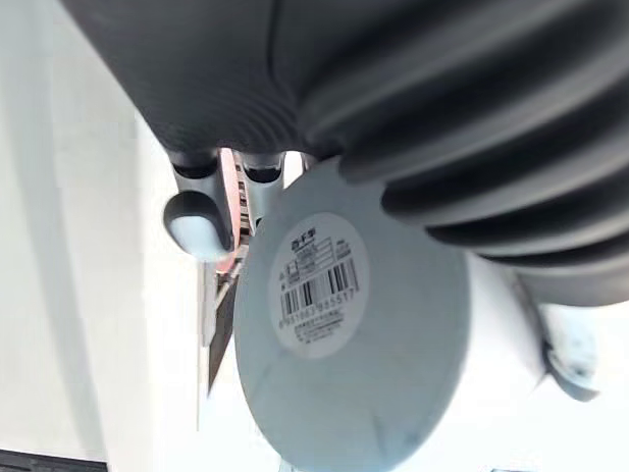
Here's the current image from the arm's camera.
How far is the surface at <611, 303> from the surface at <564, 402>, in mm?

39mm.

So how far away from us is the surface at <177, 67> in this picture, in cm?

6.3cm.

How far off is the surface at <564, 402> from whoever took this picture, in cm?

8.1cm.

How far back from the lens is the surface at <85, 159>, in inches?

7.7in.

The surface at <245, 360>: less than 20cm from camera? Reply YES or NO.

YES.

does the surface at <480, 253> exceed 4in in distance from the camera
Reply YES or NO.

NO.

